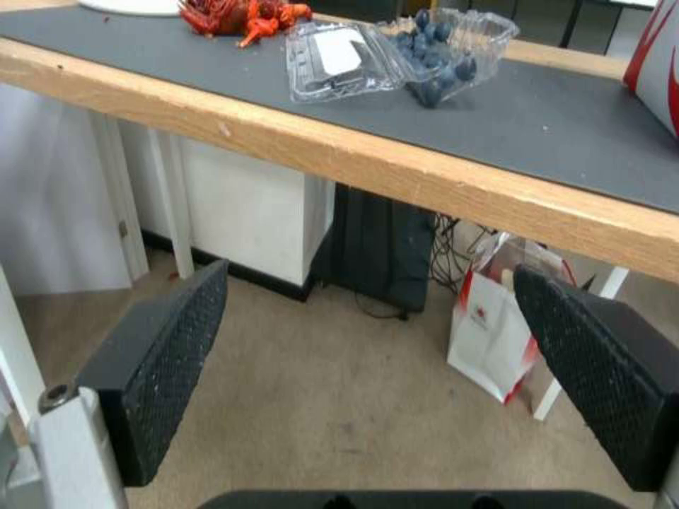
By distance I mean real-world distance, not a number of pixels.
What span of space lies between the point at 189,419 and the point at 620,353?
39.95 inches

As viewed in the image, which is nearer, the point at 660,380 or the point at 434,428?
the point at 660,380

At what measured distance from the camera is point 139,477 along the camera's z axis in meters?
0.073

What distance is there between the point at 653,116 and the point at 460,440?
29.89 inches

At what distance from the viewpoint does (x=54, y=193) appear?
3.372 ft

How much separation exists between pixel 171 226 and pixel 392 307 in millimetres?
813

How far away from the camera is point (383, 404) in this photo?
100.3cm

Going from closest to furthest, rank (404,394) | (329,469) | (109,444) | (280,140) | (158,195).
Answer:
(109,444) → (280,140) → (329,469) → (404,394) → (158,195)

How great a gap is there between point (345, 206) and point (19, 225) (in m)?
1.030

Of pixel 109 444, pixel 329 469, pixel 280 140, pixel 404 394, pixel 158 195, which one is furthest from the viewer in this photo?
pixel 158 195

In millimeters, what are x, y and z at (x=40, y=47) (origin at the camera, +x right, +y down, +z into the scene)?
(-299, -156, 338)

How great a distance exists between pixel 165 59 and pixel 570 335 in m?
0.392

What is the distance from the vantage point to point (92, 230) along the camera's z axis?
43.56 inches

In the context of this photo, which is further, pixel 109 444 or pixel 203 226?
pixel 203 226

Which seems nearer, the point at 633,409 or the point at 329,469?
the point at 633,409

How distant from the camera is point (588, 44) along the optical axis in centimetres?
225.8

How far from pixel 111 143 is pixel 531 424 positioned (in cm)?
141.9

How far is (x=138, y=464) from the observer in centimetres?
7.2

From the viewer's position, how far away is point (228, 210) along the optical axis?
3.919ft

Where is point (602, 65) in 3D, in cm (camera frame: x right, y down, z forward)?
(47.9, -26.1, 61.9)

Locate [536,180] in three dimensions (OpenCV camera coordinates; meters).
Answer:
(0.139, -0.040, 0.242)

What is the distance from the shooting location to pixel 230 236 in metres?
1.240

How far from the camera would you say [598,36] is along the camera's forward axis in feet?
7.276
